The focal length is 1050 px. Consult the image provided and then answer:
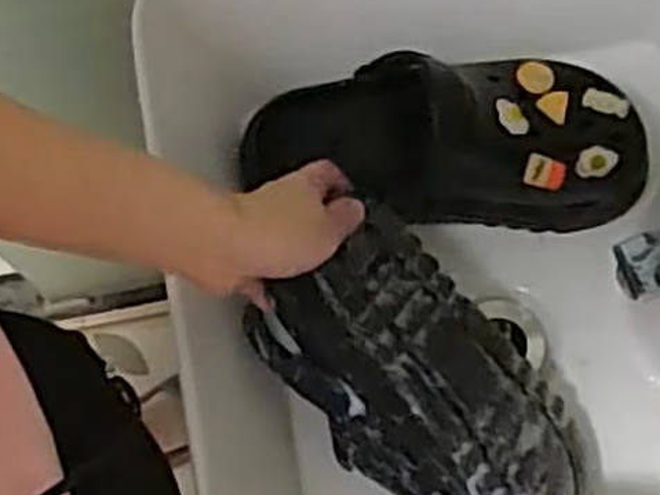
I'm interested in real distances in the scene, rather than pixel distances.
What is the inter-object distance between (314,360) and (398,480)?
0.08 m

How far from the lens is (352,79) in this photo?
25.23 inches

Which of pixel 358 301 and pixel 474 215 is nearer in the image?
pixel 358 301

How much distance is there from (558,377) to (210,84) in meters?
0.28

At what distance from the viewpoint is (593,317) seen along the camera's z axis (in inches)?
25.64

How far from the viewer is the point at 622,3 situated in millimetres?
639

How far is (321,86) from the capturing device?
0.64 m

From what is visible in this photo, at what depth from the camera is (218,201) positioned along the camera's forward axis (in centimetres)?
46.8

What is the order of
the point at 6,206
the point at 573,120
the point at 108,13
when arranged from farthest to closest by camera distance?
1. the point at 108,13
2. the point at 573,120
3. the point at 6,206

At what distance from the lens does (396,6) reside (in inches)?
25.20

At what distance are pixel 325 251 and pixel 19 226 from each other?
0.15m

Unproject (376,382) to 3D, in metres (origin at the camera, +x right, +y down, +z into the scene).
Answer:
(0.024, 0.069, 0.539)

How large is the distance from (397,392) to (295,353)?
0.06 metres

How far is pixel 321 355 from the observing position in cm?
54.8

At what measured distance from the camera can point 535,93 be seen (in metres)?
0.62

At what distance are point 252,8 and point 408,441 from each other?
270 millimetres

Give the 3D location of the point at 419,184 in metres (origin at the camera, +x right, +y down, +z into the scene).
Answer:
(0.053, -0.037, 0.627)

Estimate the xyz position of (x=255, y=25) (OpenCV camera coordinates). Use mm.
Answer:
(-44, -132, 634)

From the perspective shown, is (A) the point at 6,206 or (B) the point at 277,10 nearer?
(A) the point at 6,206

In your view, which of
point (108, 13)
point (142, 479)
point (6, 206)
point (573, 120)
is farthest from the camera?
point (108, 13)

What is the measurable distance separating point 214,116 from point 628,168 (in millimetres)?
251

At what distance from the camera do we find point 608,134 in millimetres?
617

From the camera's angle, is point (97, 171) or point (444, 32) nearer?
point (97, 171)
